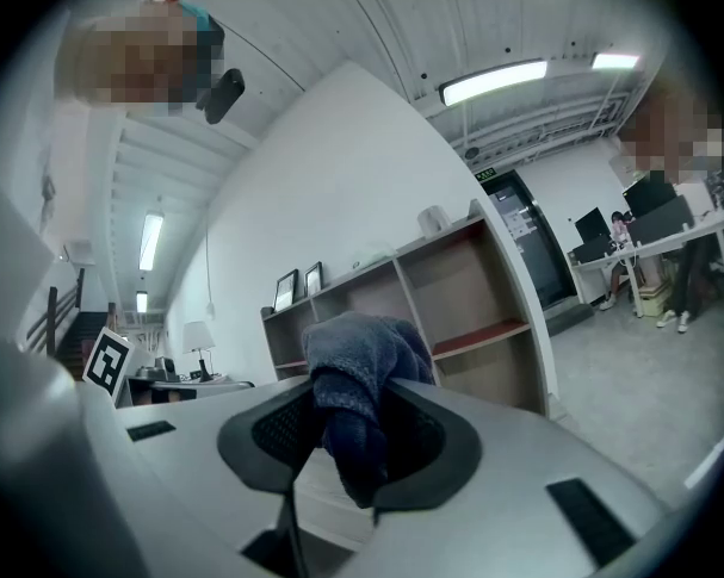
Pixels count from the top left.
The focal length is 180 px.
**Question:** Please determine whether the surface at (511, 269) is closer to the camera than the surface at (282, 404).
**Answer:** no

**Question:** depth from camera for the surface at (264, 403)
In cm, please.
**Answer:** around 6.1 centimetres

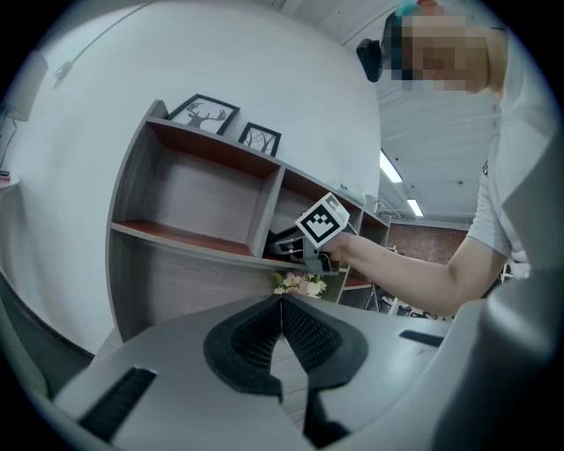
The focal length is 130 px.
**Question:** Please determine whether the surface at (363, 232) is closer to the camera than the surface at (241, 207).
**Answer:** no

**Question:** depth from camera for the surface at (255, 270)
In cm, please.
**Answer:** around 40.0 centimetres

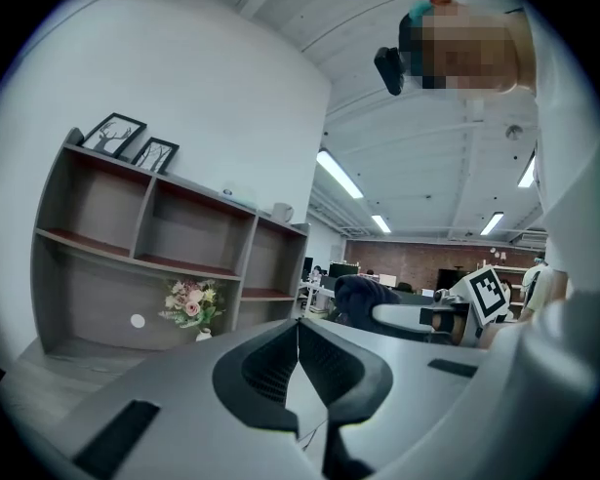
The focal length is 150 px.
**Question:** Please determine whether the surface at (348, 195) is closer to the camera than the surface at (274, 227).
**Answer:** no

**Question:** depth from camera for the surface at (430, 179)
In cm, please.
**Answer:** around 197.4 centimetres

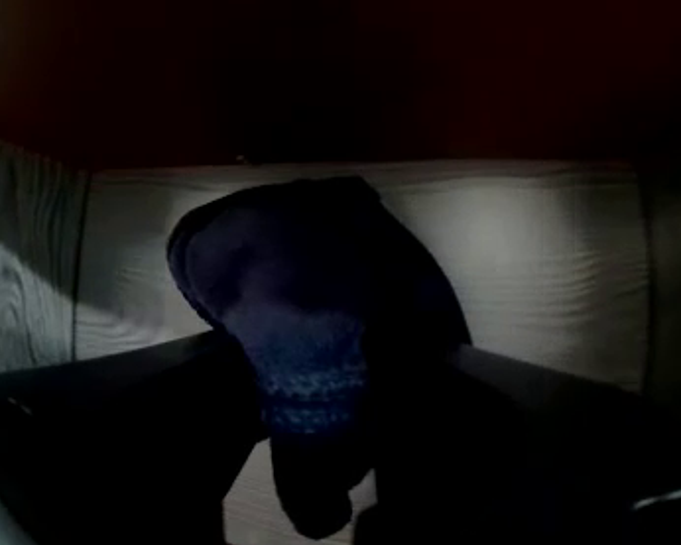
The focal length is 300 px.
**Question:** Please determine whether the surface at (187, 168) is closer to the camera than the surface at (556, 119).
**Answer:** no

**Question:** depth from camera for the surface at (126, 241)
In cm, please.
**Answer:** around 14.4 centimetres

